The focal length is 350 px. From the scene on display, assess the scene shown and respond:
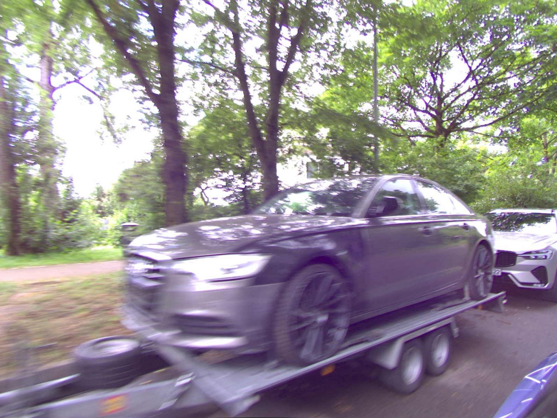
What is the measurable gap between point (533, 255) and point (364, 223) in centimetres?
503

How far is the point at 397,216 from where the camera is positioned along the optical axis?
3095mm

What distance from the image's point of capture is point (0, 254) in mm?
9255

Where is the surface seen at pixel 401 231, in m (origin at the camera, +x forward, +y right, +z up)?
(3.07, 1.07, -0.18)

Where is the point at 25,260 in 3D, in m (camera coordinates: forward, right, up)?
(9.04, -6.86, -1.33)

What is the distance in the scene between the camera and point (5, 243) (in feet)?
31.9

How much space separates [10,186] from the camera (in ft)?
31.0

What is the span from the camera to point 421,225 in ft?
10.9

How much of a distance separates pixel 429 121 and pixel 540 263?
1301cm

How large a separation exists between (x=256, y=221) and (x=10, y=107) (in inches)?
423

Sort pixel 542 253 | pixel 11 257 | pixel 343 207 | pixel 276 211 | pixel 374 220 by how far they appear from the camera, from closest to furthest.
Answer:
pixel 374 220 < pixel 343 207 < pixel 276 211 < pixel 542 253 < pixel 11 257

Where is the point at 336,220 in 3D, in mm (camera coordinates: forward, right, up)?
(2613, 432, -83)

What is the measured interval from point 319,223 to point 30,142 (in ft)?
37.2

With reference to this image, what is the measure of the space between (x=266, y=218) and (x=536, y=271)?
568 cm

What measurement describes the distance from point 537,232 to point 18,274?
10632mm

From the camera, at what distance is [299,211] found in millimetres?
3177

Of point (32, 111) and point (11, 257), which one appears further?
point (32, 111)

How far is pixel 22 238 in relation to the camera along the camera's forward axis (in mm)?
9834

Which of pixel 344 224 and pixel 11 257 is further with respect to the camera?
pixel 11 257

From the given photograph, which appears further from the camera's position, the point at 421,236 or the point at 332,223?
the point at 421,236

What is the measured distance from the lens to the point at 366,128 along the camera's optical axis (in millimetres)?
6443

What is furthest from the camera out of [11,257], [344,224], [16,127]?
[16,127]

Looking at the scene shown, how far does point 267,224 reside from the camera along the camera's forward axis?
2401 millimetres
